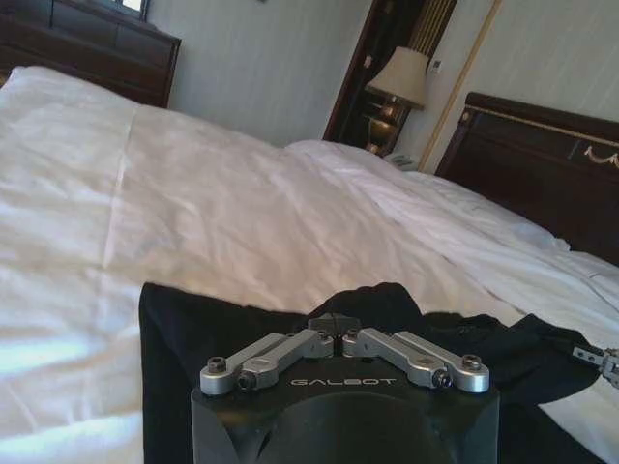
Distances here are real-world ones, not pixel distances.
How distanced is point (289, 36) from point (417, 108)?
147.9cm

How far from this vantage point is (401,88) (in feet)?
8.011

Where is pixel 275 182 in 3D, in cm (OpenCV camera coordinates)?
(-10.0, -15.2, 105.5)

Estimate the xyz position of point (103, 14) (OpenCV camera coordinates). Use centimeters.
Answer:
(-134.4, -144.1, 244.7)

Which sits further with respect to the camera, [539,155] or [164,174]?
[539,155]

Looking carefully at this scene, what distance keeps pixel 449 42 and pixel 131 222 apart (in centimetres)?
269.9

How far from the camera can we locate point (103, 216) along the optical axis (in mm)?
536

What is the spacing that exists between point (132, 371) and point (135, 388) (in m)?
0.018

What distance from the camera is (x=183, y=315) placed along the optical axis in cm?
37.1

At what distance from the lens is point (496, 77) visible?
2.203m

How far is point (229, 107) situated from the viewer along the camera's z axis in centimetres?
347.6

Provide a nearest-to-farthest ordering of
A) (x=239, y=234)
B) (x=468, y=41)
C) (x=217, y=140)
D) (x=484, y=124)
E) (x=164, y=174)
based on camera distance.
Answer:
(x=239, y=234)
(x=164, y=174)
(x=217, y=140)
(x=484, y=124)
(x=468, y=41)

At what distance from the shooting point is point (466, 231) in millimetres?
1028

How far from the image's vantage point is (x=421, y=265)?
89.2 centimetres

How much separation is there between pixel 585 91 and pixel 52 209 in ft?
7.065

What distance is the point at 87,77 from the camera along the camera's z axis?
256.4cm

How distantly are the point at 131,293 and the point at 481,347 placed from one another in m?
0.379

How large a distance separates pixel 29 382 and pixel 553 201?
205.0 centimetres

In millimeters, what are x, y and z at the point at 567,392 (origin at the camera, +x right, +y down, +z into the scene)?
(269, 164, 399)

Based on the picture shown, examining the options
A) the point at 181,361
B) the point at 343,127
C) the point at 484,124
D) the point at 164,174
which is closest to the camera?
the point at 181,361

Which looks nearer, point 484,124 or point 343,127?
point 484,124

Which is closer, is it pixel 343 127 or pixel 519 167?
pixel 519 167

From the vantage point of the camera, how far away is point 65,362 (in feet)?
1.023
